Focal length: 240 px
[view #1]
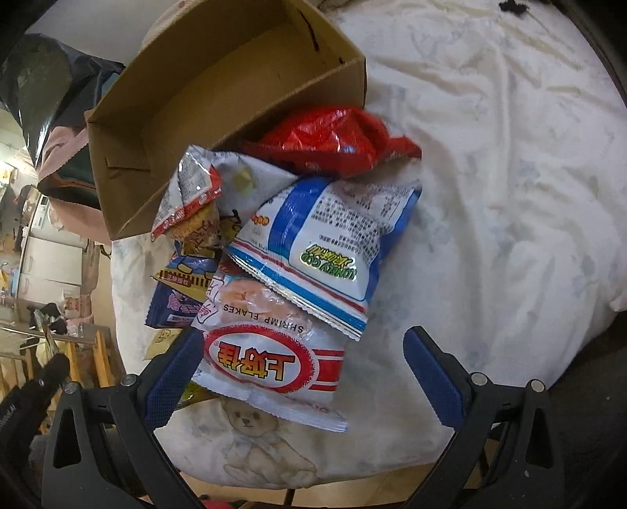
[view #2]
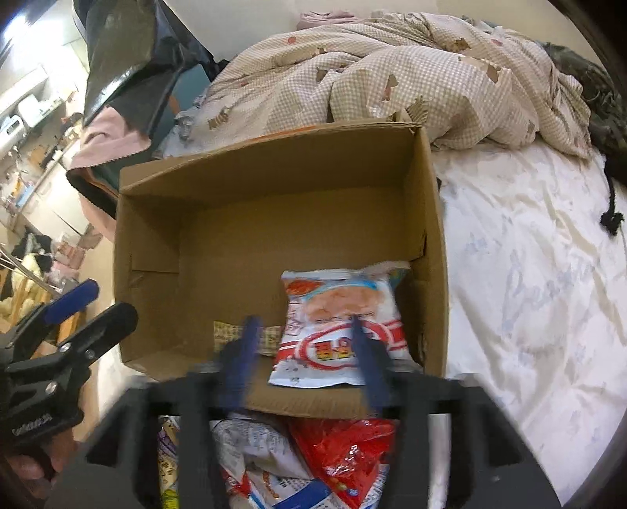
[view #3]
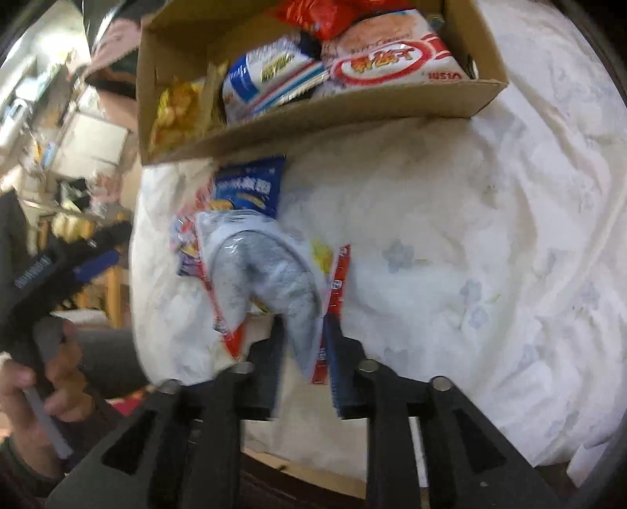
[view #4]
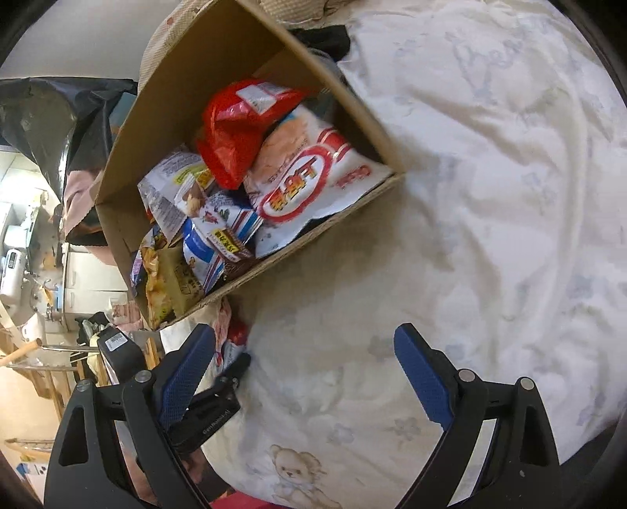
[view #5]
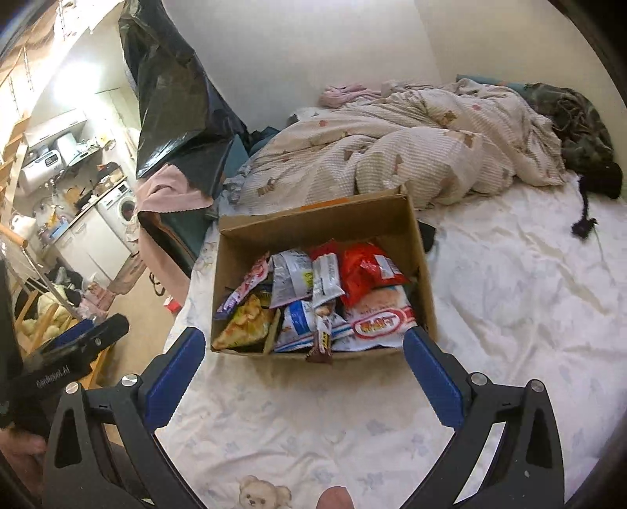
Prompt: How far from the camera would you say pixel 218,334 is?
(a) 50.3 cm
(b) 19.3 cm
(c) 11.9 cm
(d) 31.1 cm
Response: d

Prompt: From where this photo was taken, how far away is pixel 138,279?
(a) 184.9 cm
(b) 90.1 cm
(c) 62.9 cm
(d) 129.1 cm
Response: a

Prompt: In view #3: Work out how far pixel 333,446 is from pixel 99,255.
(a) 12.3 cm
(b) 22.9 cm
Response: b

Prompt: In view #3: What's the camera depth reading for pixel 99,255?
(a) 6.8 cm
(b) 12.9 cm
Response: b

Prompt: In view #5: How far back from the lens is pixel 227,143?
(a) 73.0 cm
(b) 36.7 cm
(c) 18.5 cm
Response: a

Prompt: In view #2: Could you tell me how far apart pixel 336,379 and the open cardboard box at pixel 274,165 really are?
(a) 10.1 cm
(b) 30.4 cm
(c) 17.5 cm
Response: c

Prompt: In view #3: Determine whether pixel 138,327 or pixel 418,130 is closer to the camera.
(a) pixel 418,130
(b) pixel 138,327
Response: a

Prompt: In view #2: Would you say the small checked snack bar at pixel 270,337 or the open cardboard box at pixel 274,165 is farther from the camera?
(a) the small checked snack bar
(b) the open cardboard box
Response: a

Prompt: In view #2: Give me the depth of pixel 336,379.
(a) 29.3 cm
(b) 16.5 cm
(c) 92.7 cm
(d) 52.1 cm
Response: b

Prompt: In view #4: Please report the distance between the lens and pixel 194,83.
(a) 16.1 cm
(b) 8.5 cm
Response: a

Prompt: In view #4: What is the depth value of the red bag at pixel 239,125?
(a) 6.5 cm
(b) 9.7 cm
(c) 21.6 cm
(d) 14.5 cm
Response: d

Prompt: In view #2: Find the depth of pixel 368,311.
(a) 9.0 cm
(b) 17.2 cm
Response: b

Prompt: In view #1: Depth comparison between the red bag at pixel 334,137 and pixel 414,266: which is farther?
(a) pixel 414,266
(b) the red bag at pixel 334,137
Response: a

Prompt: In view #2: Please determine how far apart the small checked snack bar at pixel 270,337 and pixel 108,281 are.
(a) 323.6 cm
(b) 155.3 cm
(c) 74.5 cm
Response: b

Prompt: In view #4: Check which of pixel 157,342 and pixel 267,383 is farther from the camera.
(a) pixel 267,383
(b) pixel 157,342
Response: b

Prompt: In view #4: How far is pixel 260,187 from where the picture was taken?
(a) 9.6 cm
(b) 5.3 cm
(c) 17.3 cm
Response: c

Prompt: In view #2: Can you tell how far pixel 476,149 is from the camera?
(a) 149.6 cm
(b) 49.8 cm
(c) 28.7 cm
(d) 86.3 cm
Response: c

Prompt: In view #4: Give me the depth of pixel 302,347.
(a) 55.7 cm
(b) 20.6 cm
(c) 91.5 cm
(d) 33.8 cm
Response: b

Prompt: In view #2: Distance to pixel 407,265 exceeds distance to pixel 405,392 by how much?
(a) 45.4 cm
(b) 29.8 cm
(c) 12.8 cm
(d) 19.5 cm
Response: c

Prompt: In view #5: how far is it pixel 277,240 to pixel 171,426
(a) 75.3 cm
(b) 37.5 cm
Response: b

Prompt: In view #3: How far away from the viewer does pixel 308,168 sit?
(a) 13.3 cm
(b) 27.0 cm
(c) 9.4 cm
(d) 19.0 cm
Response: d

